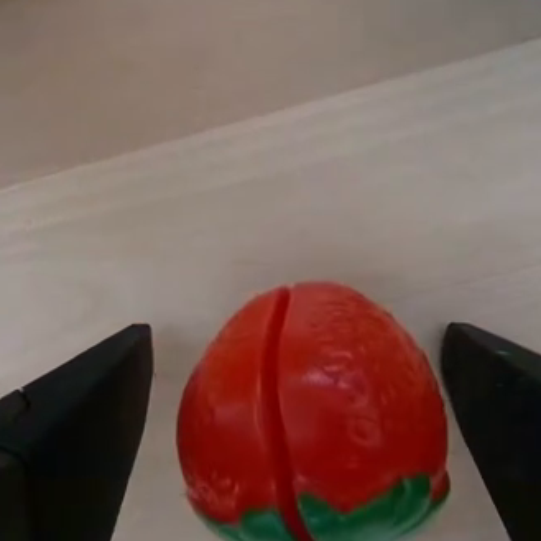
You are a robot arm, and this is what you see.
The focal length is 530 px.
Could you work out the full three-part move from my fingertips to the green calyx at column 387, row 518 in centimetres? Answer: right by 1.1 centimeters / down by 0.6 centimeters / back by 3.9 centimeters
How far to the left or right of where the gripper is pointing is the red tomato-like fruit in centimetres? Answer: right by 0.1 centimeters
